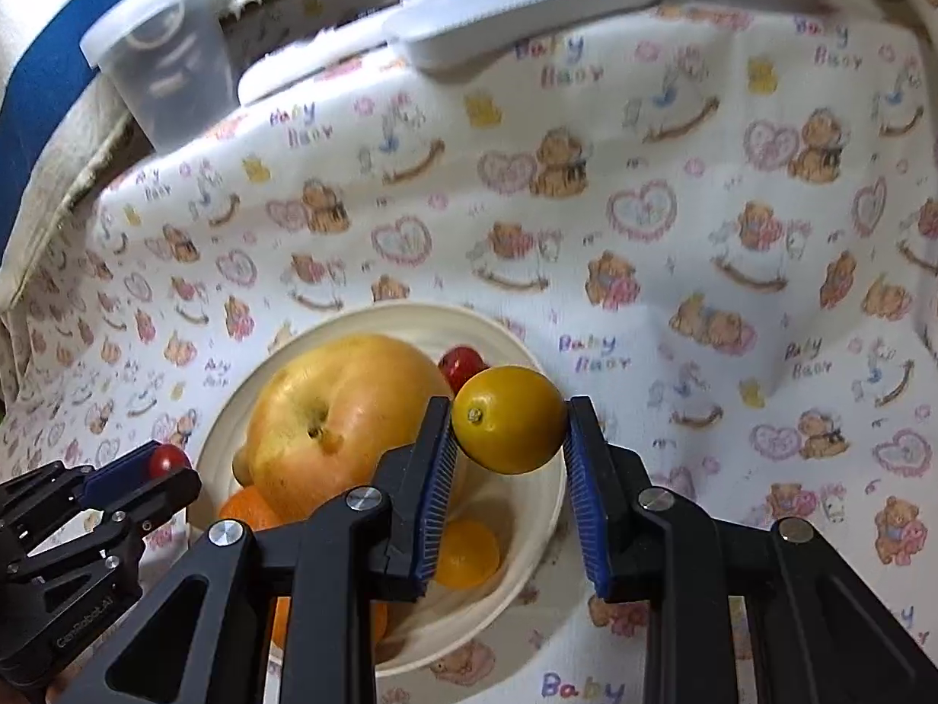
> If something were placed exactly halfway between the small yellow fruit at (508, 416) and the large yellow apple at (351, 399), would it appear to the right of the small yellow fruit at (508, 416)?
no
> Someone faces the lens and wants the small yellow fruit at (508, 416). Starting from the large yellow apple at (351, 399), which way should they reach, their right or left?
left
